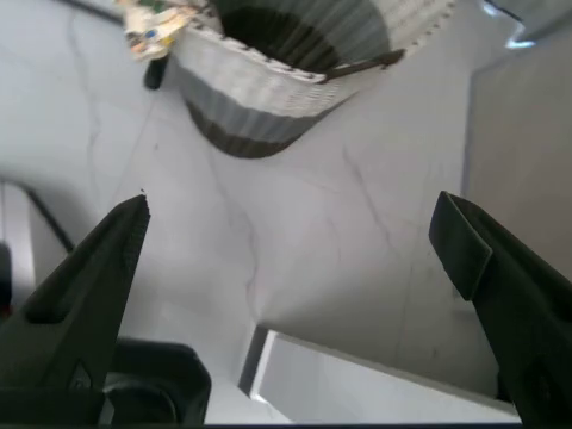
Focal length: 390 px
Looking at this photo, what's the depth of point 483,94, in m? 1.298 m.
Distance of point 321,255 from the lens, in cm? Maybe 101.2 cm.
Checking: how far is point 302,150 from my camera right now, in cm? 104.2 cm or so.
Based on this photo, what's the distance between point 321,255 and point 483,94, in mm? Best guess: 800 mm.
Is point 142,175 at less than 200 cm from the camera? yes
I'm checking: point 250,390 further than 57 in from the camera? no
